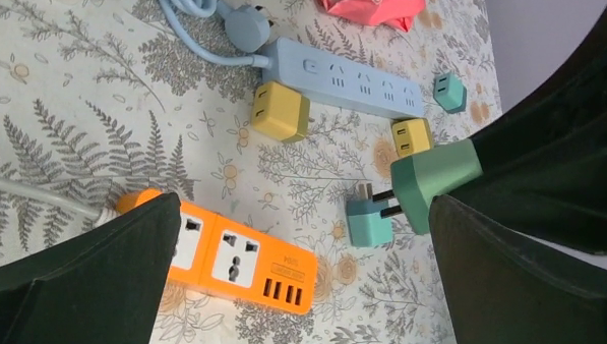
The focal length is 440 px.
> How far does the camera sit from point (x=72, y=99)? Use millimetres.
roughly 278 millimetres
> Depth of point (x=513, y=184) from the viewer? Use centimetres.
roughly 20.7 centimetres
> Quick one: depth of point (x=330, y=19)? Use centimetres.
roughly 47.5 centimetres
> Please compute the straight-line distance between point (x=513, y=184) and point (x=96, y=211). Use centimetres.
roughly 24.0 centimetres
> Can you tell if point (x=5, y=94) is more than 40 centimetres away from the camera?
no
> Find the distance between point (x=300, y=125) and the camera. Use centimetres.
roughly 37.7 centimetres
